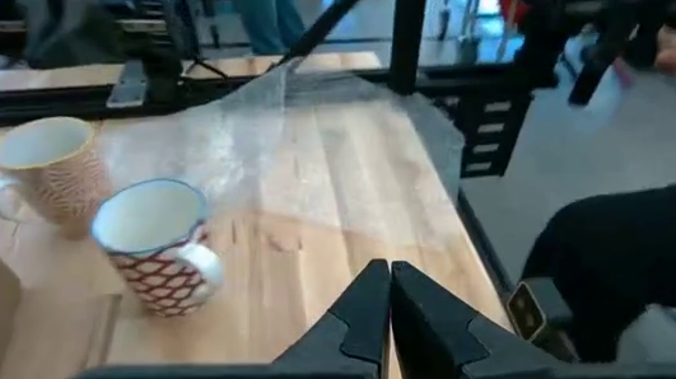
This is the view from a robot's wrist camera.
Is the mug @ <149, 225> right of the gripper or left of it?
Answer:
left
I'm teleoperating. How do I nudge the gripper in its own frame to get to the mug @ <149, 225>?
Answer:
left 18.8 cm; down 8.2 cm; forward 23.0 cm
